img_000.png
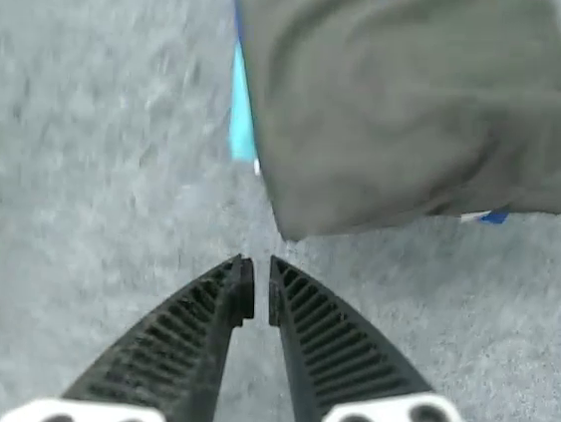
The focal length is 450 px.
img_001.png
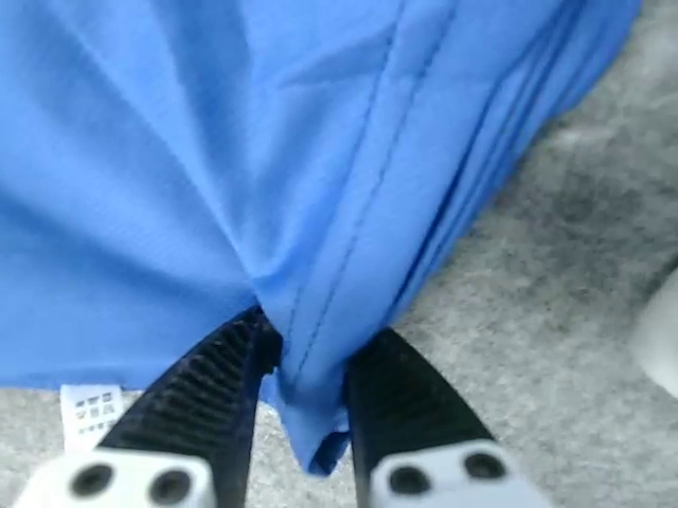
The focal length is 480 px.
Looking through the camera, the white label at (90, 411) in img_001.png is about 14.3 cm away.
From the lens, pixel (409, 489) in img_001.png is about 7.6 cm away.
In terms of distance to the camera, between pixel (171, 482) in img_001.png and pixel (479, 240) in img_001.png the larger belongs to pixel (479, 240) in img_001.png.
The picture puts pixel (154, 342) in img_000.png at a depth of 9.6 cm.
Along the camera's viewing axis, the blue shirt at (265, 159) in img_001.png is 9.7 cm out.
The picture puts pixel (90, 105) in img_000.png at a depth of 29.9 cm.
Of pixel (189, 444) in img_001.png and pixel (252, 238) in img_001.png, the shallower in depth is pixel (189, 444) in img_001.png.
